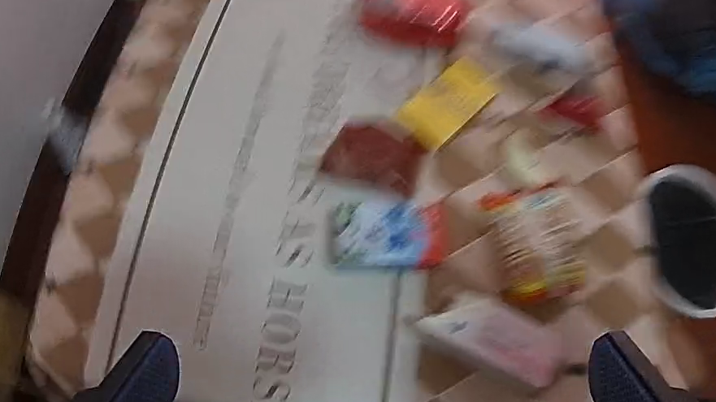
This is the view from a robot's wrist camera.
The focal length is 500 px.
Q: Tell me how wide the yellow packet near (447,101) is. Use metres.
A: 0.056
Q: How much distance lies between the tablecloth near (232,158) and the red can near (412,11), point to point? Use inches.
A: 8.7
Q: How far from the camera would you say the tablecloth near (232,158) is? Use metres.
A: 0.425
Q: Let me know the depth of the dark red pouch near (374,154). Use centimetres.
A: 42.3
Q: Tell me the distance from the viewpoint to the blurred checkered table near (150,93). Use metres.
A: 0.447
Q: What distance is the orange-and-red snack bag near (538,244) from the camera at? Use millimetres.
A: 411
